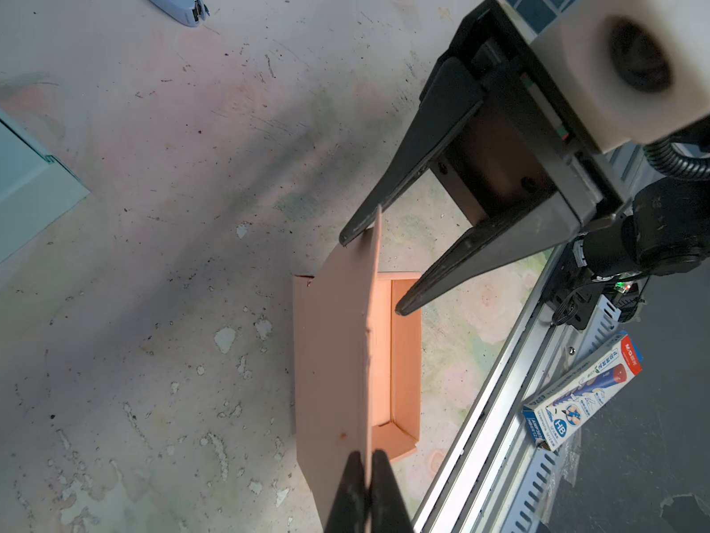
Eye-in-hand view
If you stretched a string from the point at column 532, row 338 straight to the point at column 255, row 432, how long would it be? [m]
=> 0.337 m
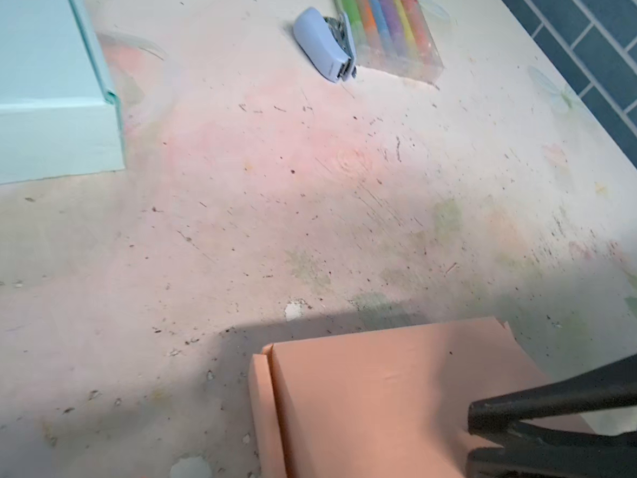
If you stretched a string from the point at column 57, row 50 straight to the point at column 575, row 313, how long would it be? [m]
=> 0.410 m
